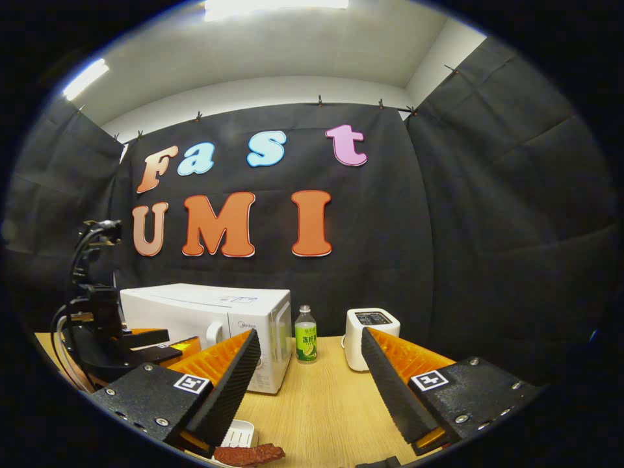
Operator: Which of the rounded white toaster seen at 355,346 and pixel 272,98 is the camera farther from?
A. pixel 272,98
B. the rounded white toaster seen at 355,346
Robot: A. pixel 272,98
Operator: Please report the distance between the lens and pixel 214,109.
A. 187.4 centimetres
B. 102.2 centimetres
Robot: B. 102.2 centimetres
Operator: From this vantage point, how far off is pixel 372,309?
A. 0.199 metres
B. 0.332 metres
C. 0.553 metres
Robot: C. 0.553 metres
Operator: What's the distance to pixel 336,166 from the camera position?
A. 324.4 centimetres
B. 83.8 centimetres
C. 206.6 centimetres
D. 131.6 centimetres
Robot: B. 83.8 centimetres
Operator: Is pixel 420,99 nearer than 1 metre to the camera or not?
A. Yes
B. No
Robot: B. No
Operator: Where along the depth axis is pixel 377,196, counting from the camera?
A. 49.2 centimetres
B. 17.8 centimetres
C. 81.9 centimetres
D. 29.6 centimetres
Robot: C. 81.9 centimetres
